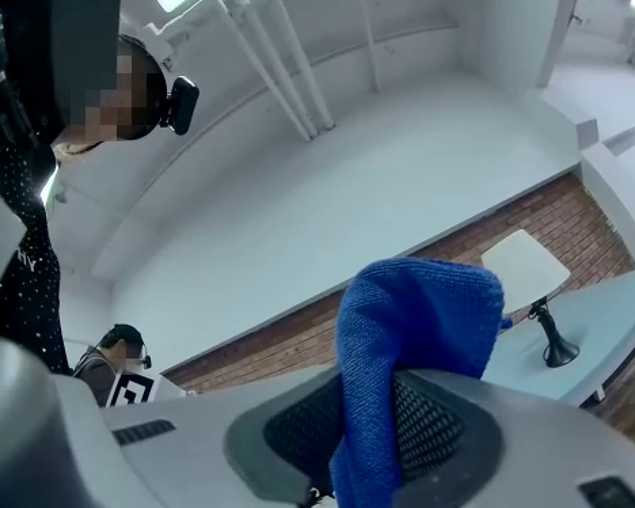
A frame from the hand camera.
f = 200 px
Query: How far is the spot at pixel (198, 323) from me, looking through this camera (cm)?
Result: 159.2
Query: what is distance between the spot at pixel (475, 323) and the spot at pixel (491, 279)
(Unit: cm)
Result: 2.1
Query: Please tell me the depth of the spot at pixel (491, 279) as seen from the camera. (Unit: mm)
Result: 64
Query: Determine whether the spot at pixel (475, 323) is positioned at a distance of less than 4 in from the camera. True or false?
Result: true
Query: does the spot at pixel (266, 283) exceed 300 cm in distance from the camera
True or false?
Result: false
